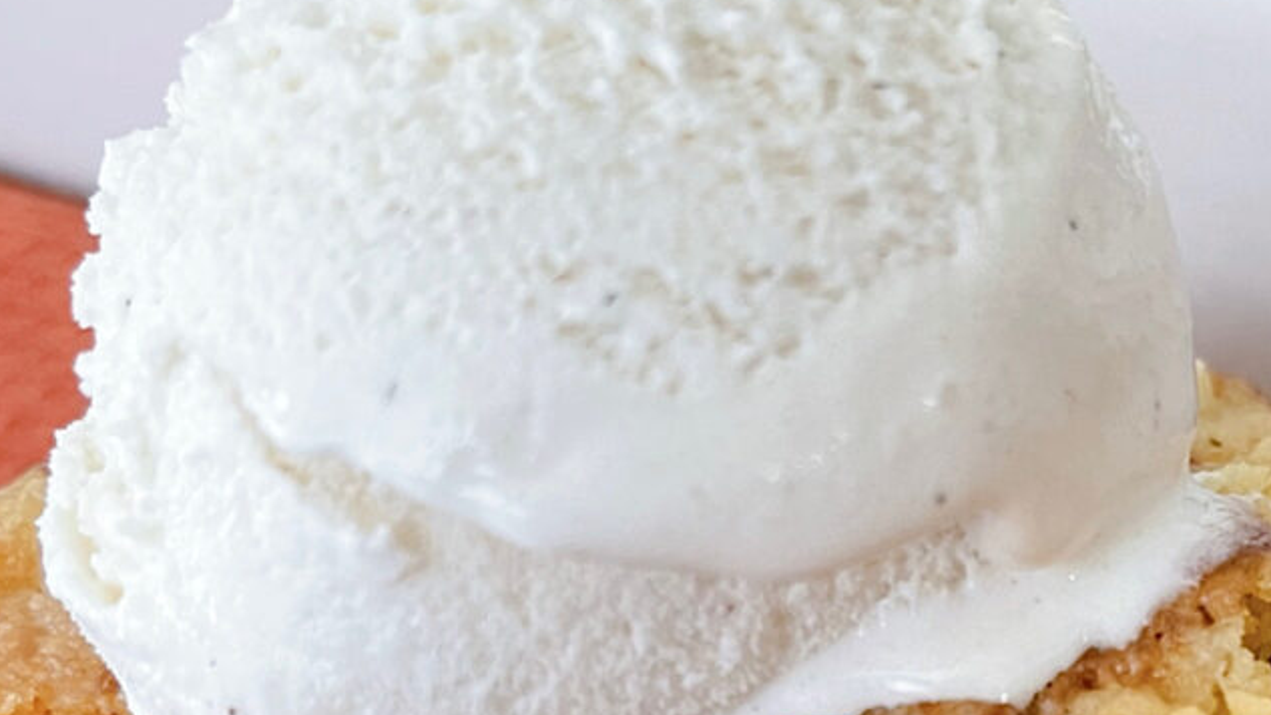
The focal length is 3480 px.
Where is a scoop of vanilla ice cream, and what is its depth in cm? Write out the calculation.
Position in the image: (611, 344)
Opposite edges: (51, 501), (1153, 187)
Size in pixels = √((1153 - 51)² + (501 - 187)²) = 1146 px
True size ≈ 5.8 cm
Depth = focal length · true size / size in pixels = 3480 · 5.8 / 1146 = 17.6 cm
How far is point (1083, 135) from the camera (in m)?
0.180
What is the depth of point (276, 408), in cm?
17.2
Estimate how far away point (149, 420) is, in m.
0.179
